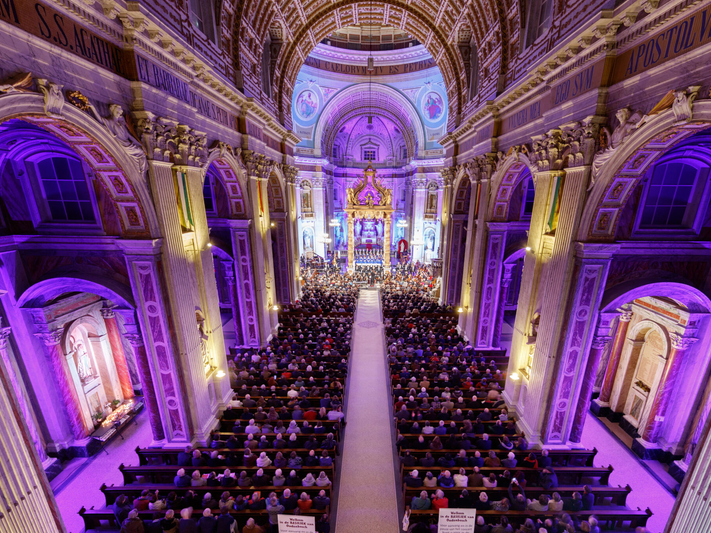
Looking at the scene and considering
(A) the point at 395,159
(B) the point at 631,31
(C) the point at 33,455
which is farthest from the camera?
(A) the point at 395,159

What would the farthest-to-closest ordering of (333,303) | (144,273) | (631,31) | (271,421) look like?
1. (333,303)
2. (271,421)
3. (144,273)
4. (631,31)

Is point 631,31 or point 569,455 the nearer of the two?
point 631,31

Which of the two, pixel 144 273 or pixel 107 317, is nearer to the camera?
pixel 144 273

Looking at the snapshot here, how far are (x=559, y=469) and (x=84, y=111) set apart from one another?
39.0 feet

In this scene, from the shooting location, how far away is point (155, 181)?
806 cm

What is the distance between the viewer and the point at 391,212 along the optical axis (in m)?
30.0

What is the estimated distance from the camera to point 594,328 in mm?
8784

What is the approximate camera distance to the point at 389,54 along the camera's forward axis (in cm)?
3007

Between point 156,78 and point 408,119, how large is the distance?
27.7 meters

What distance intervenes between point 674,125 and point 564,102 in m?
3.26

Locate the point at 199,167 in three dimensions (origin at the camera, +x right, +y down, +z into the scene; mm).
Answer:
(-4003, -2494, 9757)

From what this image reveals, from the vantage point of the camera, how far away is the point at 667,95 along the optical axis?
5892 mm

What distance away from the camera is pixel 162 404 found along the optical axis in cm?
918

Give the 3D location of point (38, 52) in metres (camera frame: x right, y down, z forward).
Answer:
(-4.56, -3.05, 5.60)

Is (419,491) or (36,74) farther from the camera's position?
(419,491)

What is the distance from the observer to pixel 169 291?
8615 millimetres

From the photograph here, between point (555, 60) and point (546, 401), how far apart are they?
8143 millimetres

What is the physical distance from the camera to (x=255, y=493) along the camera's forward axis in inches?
288

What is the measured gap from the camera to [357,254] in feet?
119

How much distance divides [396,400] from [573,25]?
1044 cm

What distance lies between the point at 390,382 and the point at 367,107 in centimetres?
2868

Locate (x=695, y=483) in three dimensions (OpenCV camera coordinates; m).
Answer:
(4.72, 3.03, 4.90)
